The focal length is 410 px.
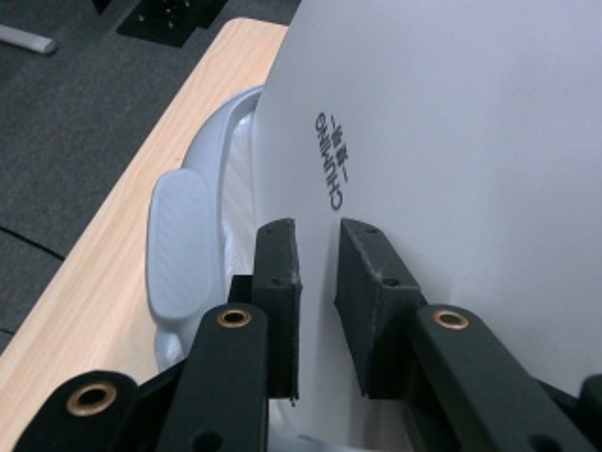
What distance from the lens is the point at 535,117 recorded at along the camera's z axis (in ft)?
0.27

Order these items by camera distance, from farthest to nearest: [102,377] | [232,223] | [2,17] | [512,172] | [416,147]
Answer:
[2,17] → [232,223] → [416,147] → [512,172] → [102,377]

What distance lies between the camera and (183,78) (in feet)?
4.97

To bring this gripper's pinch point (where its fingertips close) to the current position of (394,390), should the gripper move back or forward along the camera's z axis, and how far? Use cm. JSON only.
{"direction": "back", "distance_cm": 3.1}

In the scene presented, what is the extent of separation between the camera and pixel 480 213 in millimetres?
87

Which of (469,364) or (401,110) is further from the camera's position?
(401,110)

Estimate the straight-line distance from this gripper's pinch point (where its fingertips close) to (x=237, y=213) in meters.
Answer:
0.07

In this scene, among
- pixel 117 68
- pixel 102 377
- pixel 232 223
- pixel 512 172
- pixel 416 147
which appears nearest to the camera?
pixel 102 377

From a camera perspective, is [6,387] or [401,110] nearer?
[401,110]

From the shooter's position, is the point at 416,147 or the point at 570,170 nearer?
the point at 570,170

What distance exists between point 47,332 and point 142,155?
23.0cm

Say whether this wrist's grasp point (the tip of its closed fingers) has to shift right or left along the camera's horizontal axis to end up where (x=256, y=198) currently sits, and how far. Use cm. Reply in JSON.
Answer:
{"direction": "left", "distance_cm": 2.4}

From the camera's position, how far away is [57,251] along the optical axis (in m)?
1.19

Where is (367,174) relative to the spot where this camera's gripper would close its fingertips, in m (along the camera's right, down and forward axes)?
(0.016, -0.023, 0.012)

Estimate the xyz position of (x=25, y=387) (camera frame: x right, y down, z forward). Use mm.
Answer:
(-263, 153, 373)

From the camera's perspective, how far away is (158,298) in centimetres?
15.0

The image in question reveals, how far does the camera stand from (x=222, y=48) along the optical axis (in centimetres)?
59.3

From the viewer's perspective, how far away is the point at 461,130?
0.09 meters

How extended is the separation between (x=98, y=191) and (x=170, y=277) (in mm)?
1293

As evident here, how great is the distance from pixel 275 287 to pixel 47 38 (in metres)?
2.00

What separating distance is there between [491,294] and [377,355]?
2.6cm

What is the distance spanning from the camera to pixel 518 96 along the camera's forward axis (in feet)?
0.28

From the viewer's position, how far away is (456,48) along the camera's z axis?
0.317ft

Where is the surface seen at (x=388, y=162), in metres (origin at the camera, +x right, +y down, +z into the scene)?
(0.024, -0.018, 0.115)

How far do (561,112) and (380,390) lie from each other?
6.3 centimetres

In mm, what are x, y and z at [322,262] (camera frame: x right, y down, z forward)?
(7, 12, 138)

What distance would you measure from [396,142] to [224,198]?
0.295 feet
